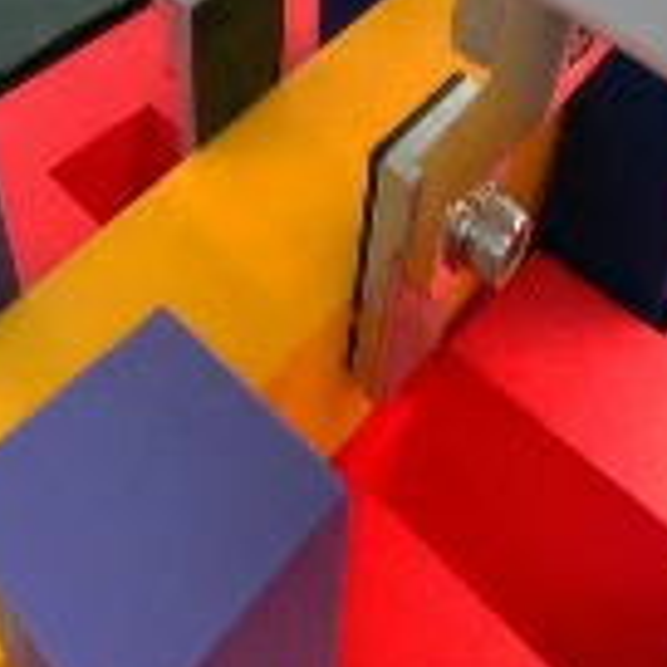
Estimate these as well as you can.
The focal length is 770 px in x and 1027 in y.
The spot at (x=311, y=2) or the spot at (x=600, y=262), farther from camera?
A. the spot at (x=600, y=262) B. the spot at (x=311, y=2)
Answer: B
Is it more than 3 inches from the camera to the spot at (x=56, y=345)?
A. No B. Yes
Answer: B
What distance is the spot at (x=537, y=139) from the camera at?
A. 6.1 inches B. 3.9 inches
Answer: A
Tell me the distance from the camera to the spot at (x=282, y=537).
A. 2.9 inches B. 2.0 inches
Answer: A
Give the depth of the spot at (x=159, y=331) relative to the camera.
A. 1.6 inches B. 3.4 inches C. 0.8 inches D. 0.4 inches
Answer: B
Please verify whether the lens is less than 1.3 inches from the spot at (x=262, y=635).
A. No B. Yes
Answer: A
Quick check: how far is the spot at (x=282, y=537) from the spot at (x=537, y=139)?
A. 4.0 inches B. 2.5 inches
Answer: A
